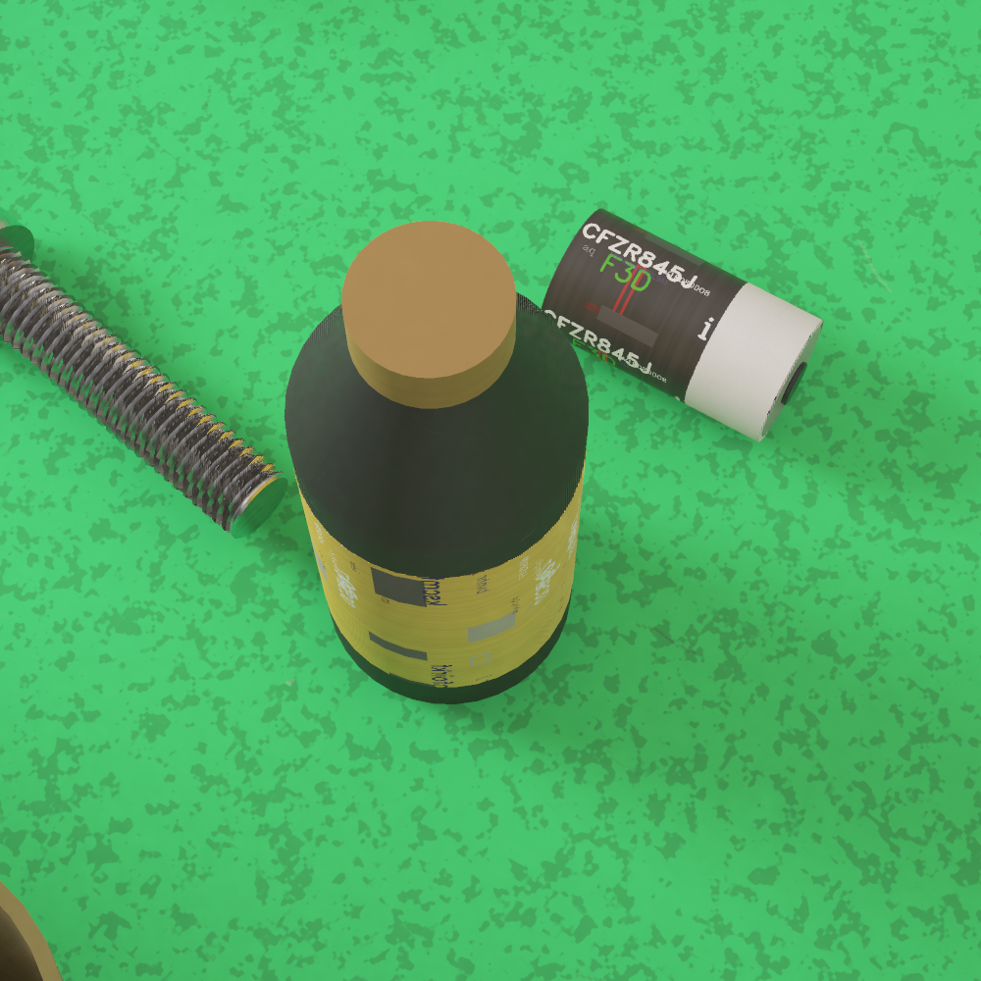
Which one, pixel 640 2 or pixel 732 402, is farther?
pixel 640 2

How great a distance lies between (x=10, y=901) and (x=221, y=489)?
141mm

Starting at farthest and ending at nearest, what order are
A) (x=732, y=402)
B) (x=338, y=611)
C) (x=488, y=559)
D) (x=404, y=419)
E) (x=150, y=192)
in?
1. (x=150, y=192)
2. (x=732, y=402)
3. (x=338, y=611)
4. (x=488, y=559)
5. (x=404, y=419)

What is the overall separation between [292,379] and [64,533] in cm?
12.8

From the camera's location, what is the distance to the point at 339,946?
472 millimetres

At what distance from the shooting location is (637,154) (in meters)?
0.55

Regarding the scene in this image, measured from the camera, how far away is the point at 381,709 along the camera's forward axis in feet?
1.61

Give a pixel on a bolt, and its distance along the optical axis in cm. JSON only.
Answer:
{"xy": [130, 393], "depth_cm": 49.6}

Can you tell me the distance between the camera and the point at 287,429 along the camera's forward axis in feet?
1.31

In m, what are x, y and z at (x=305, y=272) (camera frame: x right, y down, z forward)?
(-0.047, -0.056, 0.533)

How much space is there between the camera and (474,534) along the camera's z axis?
0.39 meters

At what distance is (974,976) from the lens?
469mm

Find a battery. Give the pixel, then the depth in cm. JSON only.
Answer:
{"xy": [681, 324], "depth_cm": 49.3}

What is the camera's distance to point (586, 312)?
0.50 m

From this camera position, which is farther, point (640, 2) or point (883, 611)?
point (640, 2)

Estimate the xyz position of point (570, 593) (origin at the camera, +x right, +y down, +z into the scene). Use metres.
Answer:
(0.019, 0.024, 0.486)

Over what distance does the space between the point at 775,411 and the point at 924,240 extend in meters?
0.07

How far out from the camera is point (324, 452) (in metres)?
0.39

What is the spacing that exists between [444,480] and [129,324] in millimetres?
174
